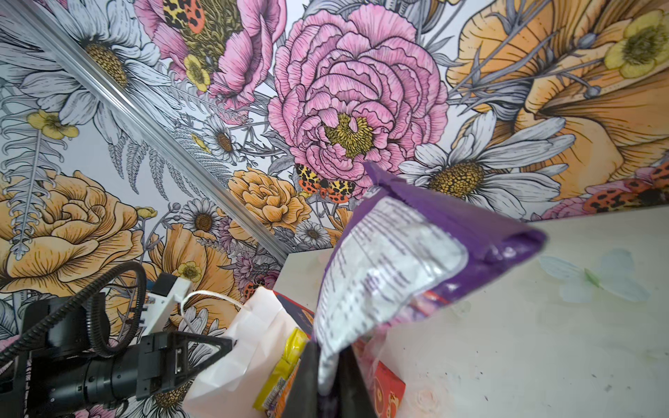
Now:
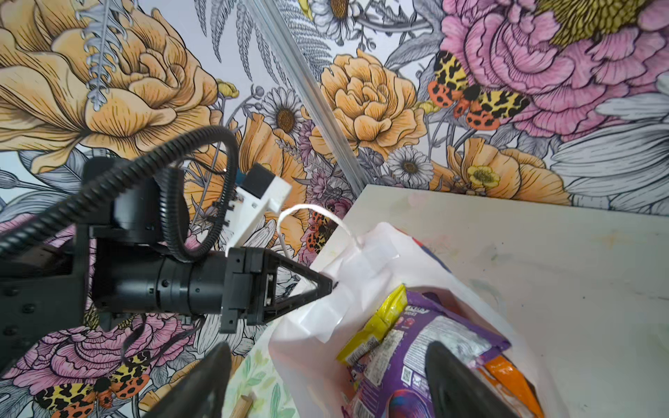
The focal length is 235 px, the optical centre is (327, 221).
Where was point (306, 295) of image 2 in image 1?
[211, 356]
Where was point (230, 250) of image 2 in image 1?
[142, 338]
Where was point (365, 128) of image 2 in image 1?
[272, 213]
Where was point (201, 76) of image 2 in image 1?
[121, 208]
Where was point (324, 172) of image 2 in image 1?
[248, 254]
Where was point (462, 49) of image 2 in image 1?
[307, 162]
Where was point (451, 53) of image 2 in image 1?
[302, 164]
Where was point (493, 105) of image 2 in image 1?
[339, 188]
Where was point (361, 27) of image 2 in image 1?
[244, 155]
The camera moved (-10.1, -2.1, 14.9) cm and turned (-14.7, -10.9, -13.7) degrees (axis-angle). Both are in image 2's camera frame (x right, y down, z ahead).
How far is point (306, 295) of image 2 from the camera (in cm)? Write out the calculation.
In image 1: (211, 356)
Lens distortion: small, but non-square pixels can throw off triangulation
Estimated depth ≈ 24.3 cm
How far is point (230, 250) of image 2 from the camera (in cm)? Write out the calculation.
In image 1: (142, 338)
Lens distortion: small, but non-square pixels can throw off triangulation
Estimated depth ≈ 19.5 cm
